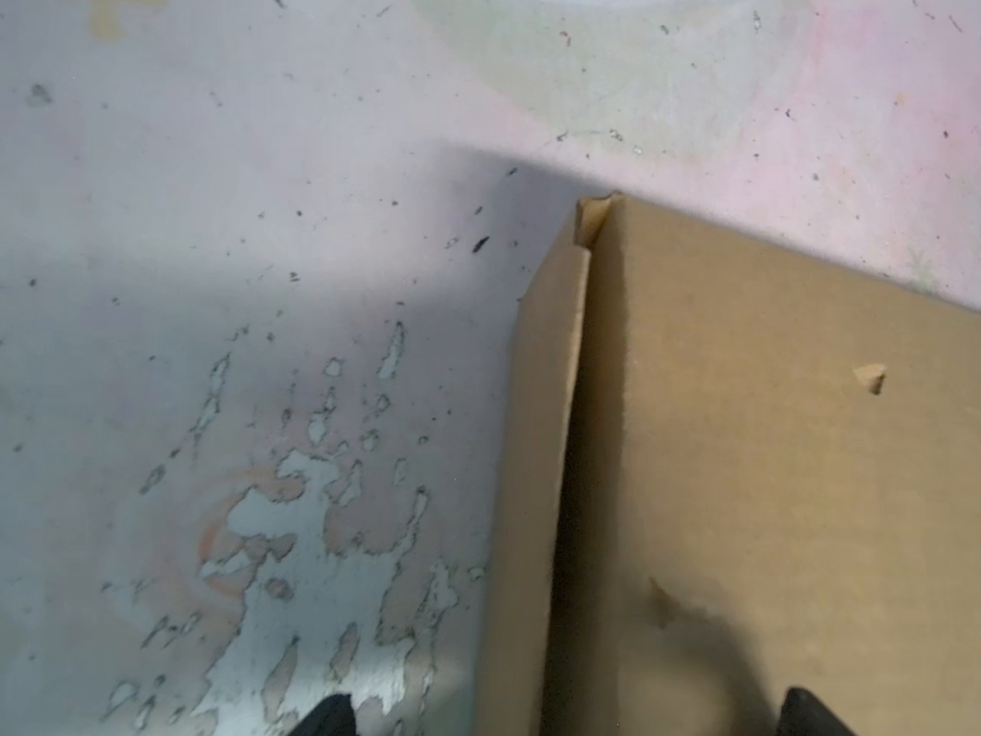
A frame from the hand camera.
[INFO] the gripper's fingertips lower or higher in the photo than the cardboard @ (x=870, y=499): Lower.
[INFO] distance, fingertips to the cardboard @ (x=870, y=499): 8.7 centimetres.
